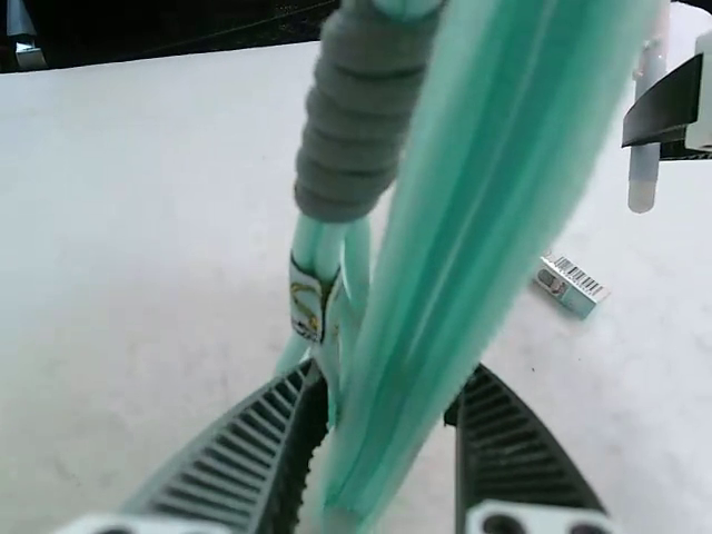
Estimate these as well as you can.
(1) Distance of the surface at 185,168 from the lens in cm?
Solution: 32.0cm.
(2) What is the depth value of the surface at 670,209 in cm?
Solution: 34.2cm.
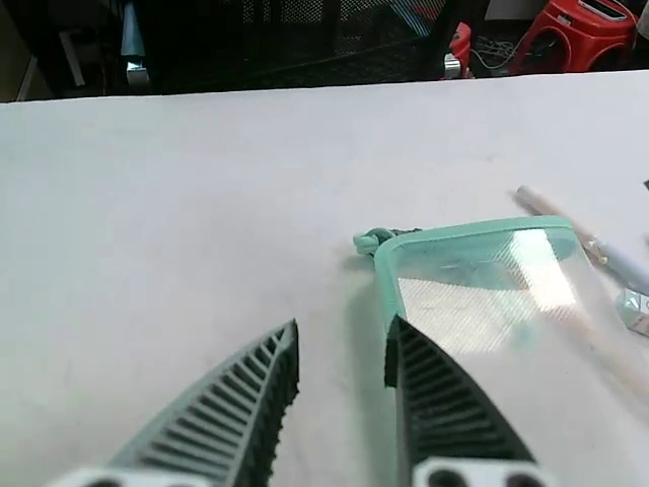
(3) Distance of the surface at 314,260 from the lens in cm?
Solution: 28.6cm.
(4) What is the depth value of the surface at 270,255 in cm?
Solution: 28.8cm.
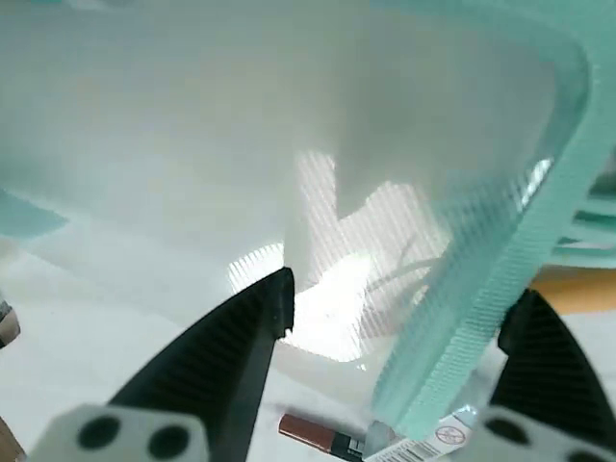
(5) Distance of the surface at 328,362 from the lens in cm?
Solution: 18.2cm.
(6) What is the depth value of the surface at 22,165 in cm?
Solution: 18.1cm.
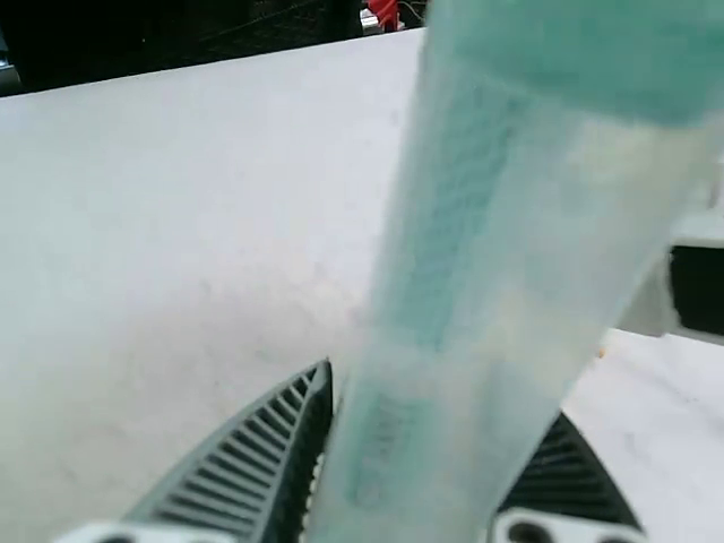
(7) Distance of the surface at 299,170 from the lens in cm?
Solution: 35.7cm.
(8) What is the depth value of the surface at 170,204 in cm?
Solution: 33.7cm.
